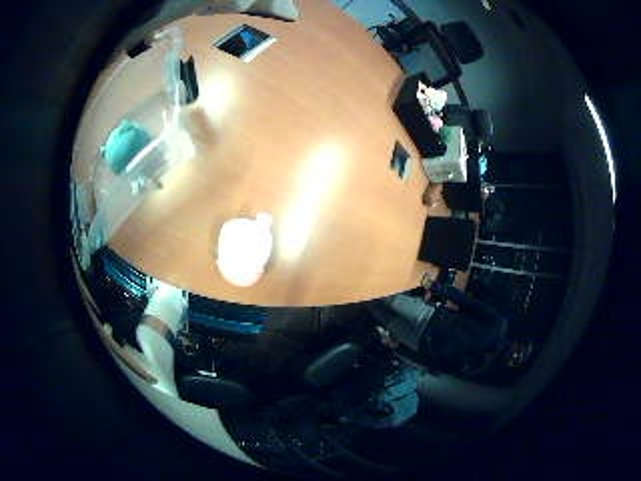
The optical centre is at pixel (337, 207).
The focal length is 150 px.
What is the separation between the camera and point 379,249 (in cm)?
59.0

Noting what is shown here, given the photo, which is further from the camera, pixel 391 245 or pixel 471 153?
pixel 471 153

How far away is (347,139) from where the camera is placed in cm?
47.0

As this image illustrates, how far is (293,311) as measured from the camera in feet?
3.839

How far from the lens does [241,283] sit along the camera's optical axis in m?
0.238

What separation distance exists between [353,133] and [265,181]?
1.084ft

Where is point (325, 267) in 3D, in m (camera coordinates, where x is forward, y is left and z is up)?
(0.445, 0.045, -0.192)

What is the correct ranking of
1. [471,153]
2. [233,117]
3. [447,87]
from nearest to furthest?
[233,117], [471,153], [447,87]

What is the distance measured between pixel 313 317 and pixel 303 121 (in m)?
1.655

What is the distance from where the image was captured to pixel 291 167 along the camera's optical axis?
370 millimetres

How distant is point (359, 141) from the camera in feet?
1.646

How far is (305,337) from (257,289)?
4.807ft

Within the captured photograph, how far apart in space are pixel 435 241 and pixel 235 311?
0.964 metres

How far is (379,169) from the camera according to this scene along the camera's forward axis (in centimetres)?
56.9

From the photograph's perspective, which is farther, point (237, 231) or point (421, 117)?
point (421, 117)

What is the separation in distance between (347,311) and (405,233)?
1.432 meters

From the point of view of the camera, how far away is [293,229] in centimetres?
38.2

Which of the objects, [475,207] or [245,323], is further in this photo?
[475,207]

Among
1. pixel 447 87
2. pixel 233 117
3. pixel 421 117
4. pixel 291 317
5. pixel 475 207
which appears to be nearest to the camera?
pixel 233 117

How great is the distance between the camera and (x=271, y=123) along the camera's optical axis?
12.96 inches

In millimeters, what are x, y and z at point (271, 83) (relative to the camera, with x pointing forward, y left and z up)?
(312, 187, 334)

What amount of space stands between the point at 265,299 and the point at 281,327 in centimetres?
120.1

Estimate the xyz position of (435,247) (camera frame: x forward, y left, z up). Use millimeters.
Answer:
(739, -539, -236)
